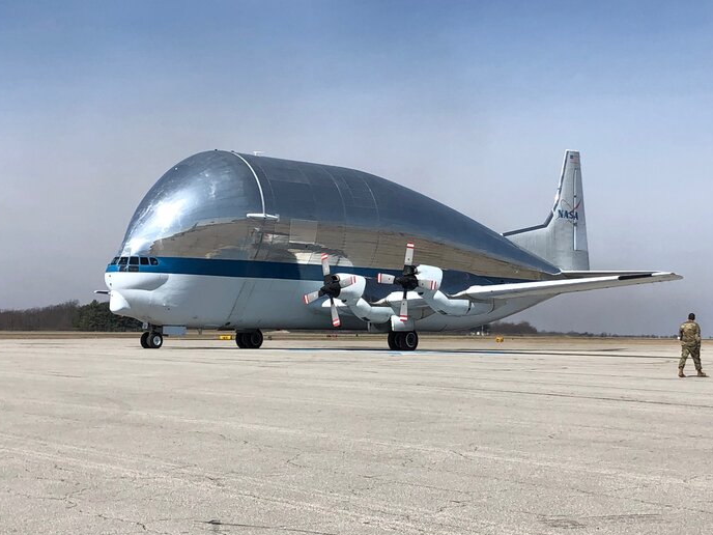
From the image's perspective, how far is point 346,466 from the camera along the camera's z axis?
31.3ft

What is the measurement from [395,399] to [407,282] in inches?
1054

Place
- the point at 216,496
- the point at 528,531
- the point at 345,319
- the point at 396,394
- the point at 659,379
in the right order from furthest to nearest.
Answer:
the point at 345,319 → the point at 659,379 → the point at 396,394 → the point at 216,496 → the point at 528,531

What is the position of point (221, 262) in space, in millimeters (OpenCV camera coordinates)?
(-6129, -209, 40801)

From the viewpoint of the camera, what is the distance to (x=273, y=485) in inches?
334

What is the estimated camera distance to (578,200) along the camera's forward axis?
61.0 meters

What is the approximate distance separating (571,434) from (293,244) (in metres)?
31.4

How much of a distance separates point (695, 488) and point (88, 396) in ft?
38.1

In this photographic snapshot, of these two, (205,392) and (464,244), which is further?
(464,244)

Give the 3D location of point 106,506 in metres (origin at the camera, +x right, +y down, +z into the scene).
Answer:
(-2.09, 1.99, 7.50)

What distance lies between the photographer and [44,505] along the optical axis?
7.53 metres

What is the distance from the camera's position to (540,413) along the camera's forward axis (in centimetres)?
1451

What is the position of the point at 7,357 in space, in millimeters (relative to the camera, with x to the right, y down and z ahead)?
(-12270, 3156, 31638)

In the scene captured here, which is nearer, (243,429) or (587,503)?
(587,503)

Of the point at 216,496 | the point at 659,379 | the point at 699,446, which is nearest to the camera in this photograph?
the point at 216,496

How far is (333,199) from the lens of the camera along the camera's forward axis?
4490cm

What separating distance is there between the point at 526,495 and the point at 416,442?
3.27m

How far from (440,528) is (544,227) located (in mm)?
54202

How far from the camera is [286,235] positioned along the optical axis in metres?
42.4

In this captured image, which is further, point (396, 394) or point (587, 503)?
point (396, 394)

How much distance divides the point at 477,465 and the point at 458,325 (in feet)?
134

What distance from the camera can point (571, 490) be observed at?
8272 millimetres

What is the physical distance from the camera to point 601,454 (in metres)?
10.4
